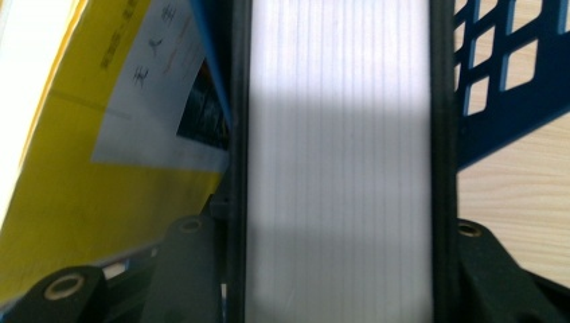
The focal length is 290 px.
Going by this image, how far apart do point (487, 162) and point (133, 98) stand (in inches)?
12.68

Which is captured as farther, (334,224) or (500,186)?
(500,186)

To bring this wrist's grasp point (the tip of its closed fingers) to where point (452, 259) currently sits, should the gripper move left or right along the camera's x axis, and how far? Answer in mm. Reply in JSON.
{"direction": "right", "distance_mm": 25}

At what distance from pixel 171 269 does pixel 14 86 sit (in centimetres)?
6.4

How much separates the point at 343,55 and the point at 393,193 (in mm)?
31

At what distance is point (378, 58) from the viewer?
6.1 centimetres

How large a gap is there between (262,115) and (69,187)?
0.07 m

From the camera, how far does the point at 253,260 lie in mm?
62

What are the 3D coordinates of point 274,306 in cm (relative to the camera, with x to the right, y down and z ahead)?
(-0.2, 3.1, 6.2)

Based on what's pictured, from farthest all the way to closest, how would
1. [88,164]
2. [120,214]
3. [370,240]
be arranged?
[120,214], [88,164], [370,240]

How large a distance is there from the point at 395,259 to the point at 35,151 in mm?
91

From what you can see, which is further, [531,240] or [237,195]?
[531,240]

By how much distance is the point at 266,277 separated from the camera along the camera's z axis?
0.06 metres

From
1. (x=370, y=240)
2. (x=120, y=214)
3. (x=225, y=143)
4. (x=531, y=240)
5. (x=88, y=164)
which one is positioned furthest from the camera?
(x=531, y=240)

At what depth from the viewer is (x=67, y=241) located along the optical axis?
0.294 ft

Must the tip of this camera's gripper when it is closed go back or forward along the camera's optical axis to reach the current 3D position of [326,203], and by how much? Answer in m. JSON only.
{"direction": "back", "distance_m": 0.051}

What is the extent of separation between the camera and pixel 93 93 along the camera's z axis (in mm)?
86

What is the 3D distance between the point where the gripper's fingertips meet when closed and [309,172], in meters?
0.05

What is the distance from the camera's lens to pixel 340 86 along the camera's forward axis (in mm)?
61

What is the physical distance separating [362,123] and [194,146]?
116 mm

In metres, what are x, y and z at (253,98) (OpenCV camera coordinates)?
(-0.007, -0.013, 0.061)

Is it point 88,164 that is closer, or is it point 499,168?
point 88,164

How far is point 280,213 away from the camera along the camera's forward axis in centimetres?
6.2

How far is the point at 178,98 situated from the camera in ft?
0.43

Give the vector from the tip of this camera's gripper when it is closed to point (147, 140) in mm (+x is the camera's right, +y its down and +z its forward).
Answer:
(-64, -15, 5)

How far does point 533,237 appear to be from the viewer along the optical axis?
0.29 meters

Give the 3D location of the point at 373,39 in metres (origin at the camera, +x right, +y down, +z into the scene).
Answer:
(0.019, -0.025, 0.061)
